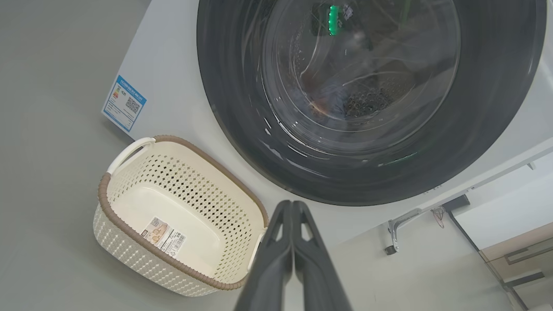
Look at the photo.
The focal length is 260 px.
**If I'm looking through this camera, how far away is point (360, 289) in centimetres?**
97.0

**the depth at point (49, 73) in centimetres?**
59.0

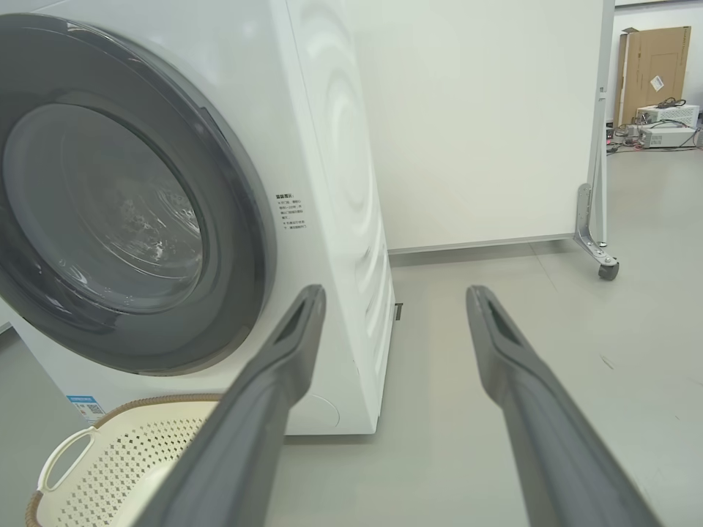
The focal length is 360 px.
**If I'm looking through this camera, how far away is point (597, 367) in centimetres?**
67.8

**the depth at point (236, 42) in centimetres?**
38.2

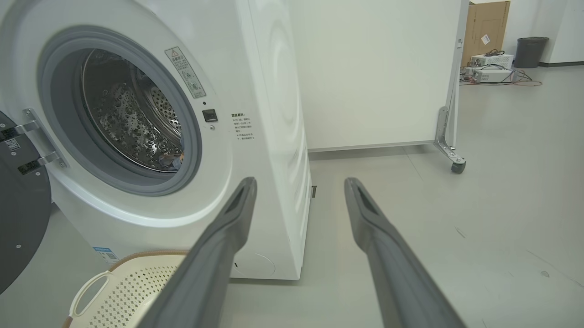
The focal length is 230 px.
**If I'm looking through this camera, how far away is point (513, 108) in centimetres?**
139.3

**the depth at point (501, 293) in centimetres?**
49.5

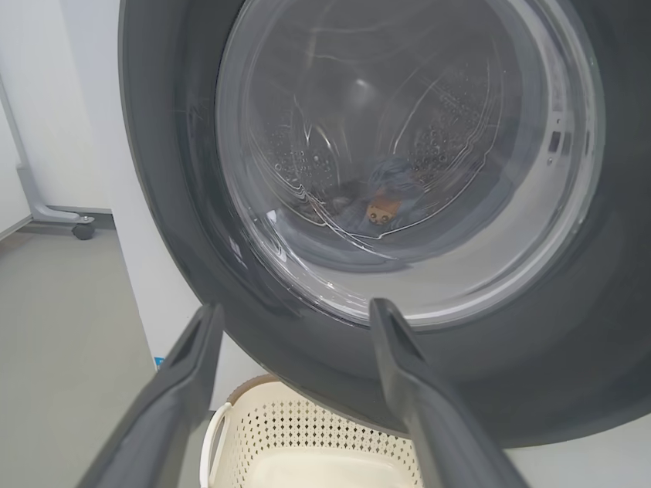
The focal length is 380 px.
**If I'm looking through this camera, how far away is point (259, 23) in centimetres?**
34.2

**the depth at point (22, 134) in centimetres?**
87.8

